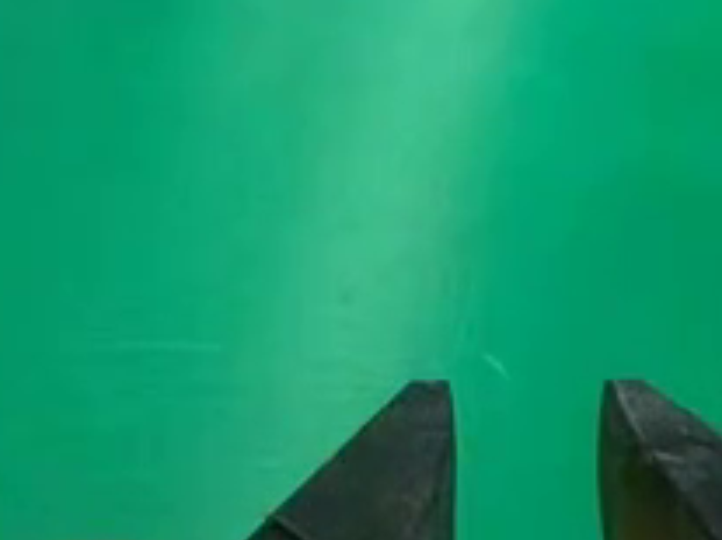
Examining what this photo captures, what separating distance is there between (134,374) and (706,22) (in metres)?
0.296

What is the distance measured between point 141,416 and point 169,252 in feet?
0.210

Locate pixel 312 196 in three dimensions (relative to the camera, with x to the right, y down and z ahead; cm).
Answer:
(-1.7, -2.6, 41.2)

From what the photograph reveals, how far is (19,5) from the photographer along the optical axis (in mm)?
466

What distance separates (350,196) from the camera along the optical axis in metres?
0.413

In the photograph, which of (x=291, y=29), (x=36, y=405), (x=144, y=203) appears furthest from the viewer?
(x=291, y=29)

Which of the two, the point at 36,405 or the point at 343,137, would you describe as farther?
the point at 343,137

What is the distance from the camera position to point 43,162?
0.414m

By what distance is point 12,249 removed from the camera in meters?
0.388

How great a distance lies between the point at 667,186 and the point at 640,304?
6.1cm

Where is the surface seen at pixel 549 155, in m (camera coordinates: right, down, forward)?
(0.073, -0.044, 0.433)

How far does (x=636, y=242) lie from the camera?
16.11 inches

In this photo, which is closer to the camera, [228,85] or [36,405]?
[36,405]

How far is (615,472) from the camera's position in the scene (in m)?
0.100

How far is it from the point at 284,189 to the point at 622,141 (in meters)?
0.135

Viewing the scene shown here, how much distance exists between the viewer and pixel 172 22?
46.6 centimetres

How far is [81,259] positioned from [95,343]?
3.4 centimetres

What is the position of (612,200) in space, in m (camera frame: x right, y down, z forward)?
(0.095, -0.026, 0.421)

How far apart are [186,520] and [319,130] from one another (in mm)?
164

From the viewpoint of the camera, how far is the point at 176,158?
0.418m

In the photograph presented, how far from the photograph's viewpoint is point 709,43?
48.4cm

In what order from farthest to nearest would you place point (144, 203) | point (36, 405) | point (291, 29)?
point (291, 29)
point (144, 203)
point (36, 405)
